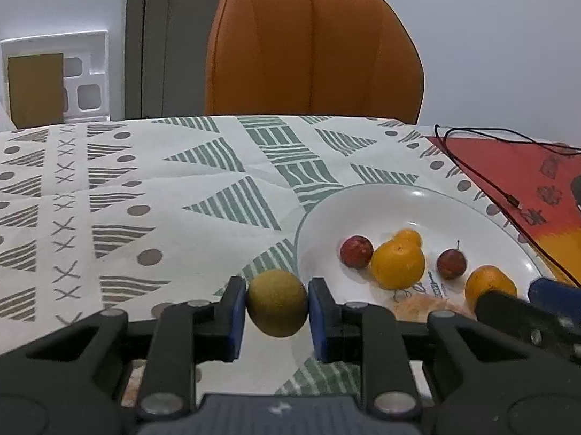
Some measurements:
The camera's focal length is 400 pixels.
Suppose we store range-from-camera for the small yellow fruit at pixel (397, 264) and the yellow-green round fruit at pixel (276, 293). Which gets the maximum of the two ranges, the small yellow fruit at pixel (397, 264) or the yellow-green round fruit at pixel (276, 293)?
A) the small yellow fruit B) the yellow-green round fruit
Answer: A
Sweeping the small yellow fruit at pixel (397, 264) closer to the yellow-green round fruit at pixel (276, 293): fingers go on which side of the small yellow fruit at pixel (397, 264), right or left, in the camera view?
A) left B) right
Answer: B
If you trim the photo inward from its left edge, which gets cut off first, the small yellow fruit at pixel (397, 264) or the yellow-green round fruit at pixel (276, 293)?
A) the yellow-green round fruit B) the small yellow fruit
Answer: A
